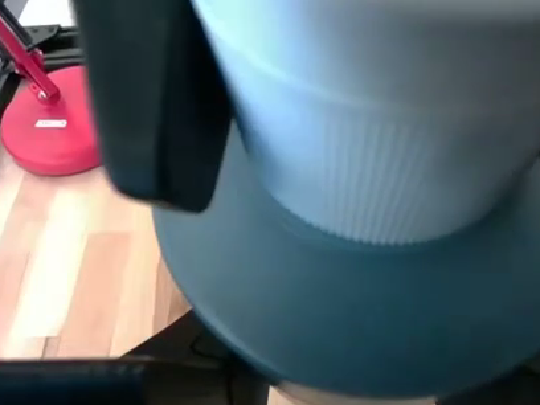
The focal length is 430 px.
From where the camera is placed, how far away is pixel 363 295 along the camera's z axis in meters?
0.063

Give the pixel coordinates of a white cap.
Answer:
[408,74]

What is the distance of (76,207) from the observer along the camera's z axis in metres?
0.442

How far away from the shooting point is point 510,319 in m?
0.060

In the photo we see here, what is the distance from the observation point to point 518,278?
0.200 feet

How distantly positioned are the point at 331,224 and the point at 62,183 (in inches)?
17.94

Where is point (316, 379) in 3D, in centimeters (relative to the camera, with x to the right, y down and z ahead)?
(0.7, 2.5, 6.1)

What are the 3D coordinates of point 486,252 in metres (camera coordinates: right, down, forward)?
(0.033, 0.008, 0.062)

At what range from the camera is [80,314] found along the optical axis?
0.380 meters

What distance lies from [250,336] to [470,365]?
3.2 cm

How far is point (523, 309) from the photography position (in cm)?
6.0

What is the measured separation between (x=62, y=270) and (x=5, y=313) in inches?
2.15

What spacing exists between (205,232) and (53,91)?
0.450 meters

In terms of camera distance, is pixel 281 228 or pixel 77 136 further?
pixel 77 136

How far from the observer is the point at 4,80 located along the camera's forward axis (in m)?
0.529

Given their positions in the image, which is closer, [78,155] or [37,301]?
[37,301]

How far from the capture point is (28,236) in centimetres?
42.9

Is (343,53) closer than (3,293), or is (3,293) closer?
(343,53)
